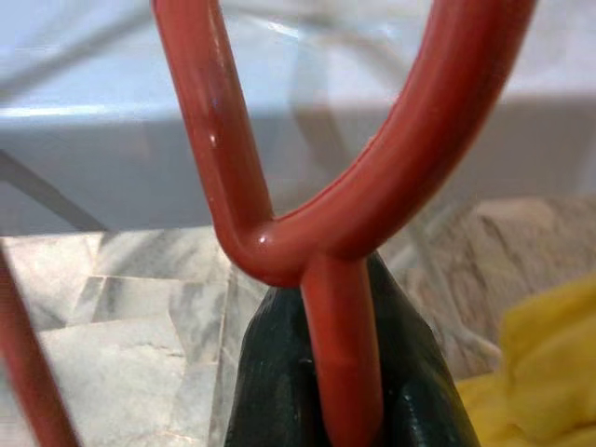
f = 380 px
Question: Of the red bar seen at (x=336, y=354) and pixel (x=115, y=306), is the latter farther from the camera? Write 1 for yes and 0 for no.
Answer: 1

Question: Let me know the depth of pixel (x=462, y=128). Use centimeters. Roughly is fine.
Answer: 5 centimeters.

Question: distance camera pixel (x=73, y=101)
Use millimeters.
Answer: 100 millimeters.

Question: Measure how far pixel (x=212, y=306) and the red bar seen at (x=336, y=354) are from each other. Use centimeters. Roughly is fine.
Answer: 85 centimeters.

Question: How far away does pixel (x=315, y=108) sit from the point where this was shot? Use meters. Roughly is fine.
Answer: 0.10 meters.

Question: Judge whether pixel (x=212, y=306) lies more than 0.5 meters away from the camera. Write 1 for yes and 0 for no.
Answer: 1

